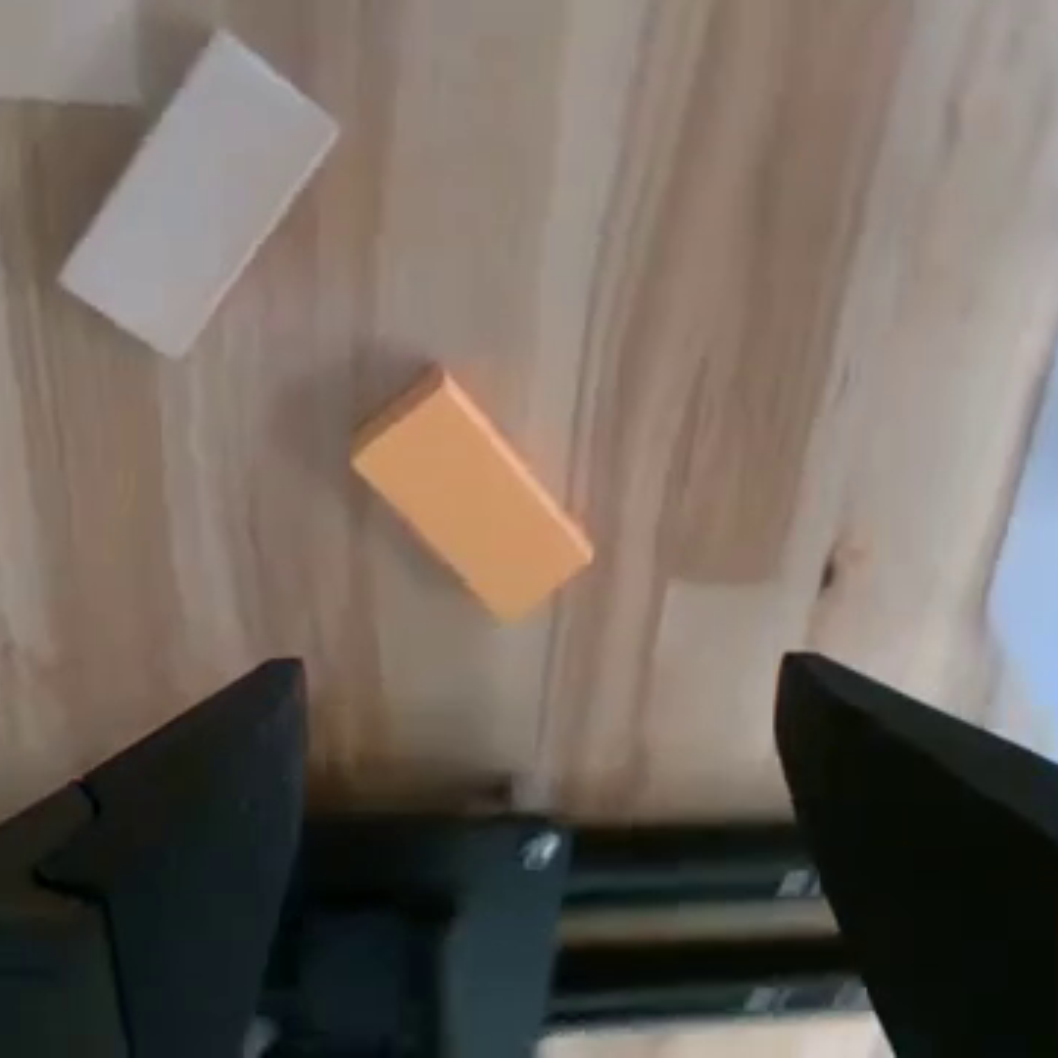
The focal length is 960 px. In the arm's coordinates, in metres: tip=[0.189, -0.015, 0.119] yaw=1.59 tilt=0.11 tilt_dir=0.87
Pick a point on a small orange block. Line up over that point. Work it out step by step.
Small orange block: at (433, 456)
Where the gripper would land: (460, 377)
Gap right in the image ≈ -0.006 m
Gap up in the image ≈ -0.018 m
Image right, in the arm's axes = (cos(yaw), sin(yaw)) = (cos(1.59), sin(1.59)) = (-0.019, 1.000)
Image up, in the arm's axes = (-sin(yaw), cos(yaw)) = (-1.000, -0.019)
Move = gap right × image right + gap up × image up = -0.006 × (-0.019, 1.000) + (-0.018) × (-1.000, -0.019) = (0.018, -0.006) m
New position = tip + move = (0.189, -0.015) + (0.018, -0.006) = (0.207, -0.021) m
Distance to move = √(0.018² + (-0.006)²) = 0.019 m
Lined up to begin with (within 0.02 m)? 0.019 < 0.02, so yes
